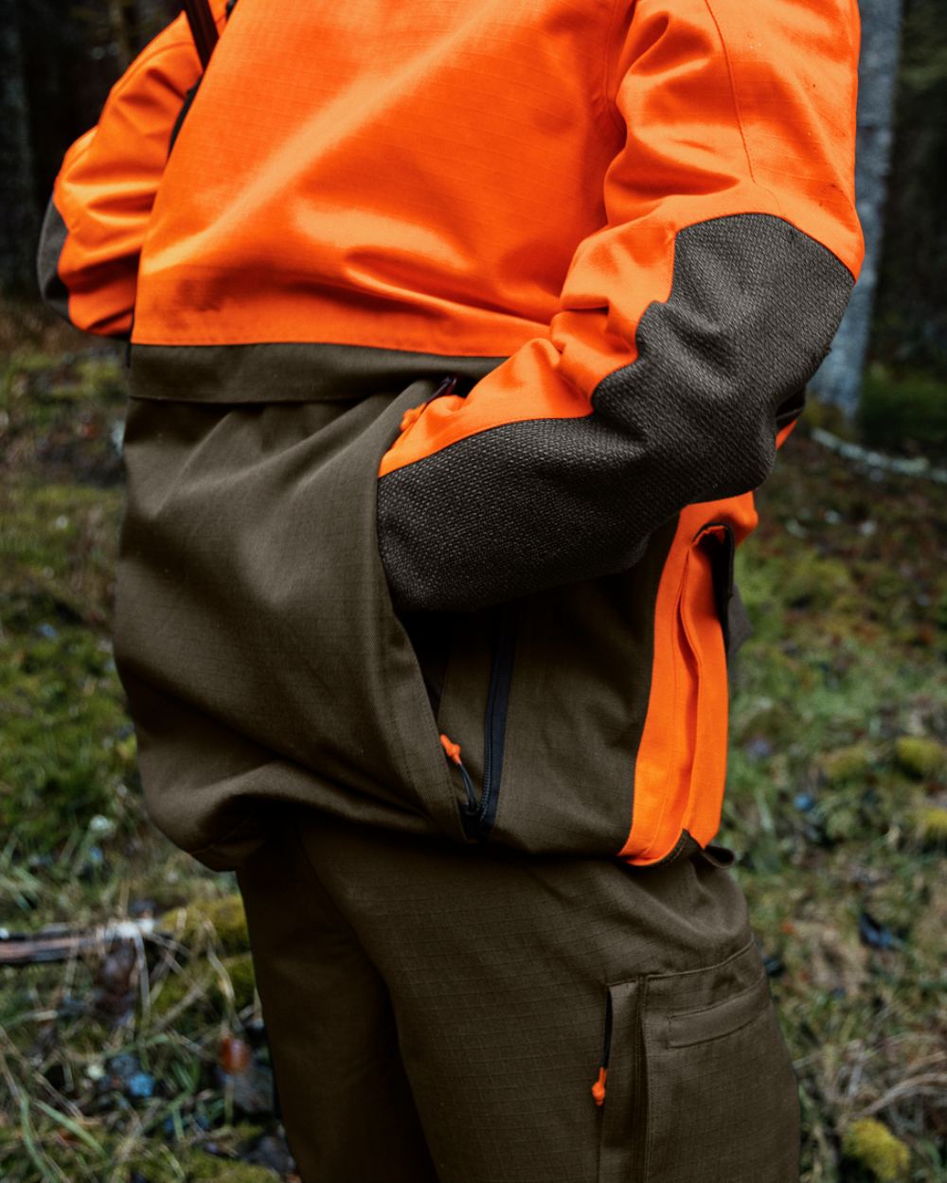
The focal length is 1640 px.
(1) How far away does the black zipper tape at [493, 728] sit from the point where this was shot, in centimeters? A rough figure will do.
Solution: About 110 centimeters.
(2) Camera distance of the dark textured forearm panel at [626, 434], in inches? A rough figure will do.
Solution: 39 inches from the camera.
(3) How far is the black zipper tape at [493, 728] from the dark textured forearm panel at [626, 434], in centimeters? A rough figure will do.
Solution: My estimate is 23 centimeters.
